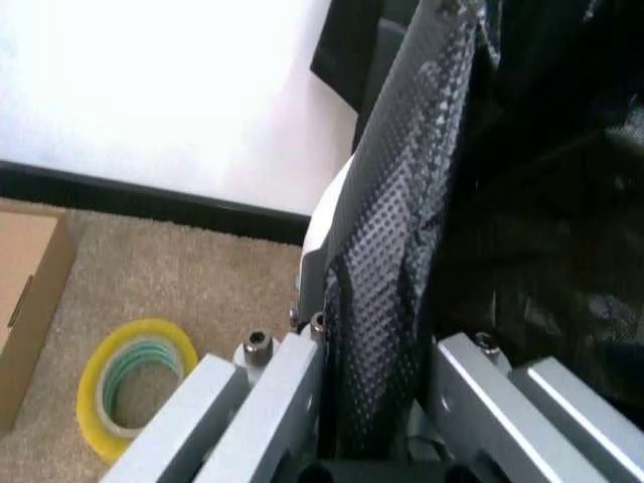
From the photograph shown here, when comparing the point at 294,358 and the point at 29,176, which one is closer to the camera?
the point at 294,358

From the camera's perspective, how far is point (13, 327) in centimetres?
33.8

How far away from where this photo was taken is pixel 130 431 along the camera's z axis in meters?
0.333

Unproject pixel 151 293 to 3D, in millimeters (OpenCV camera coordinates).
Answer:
(-239, 52, 454)

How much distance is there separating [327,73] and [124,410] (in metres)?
0.372

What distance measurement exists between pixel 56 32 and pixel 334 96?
31.2 cm

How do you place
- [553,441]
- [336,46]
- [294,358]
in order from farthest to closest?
1. [336,46]
2. [294,358]
3. [553,441]

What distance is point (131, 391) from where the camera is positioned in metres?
0.388

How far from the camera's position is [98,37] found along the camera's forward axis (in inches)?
13.93

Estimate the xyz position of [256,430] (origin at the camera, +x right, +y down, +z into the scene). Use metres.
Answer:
(-0.013, 0.027, 0.063)

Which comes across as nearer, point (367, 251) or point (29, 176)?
point (367, 251)

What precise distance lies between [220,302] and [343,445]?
0.421 meters

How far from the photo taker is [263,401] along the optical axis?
0.069 m

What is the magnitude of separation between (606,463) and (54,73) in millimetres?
516

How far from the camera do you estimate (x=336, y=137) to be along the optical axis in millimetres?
443

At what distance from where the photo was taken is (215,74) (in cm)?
38.4

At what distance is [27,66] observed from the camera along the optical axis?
0.369 meters

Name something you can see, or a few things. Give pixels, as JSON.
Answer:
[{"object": "white bin wall", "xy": [319, 223]}]
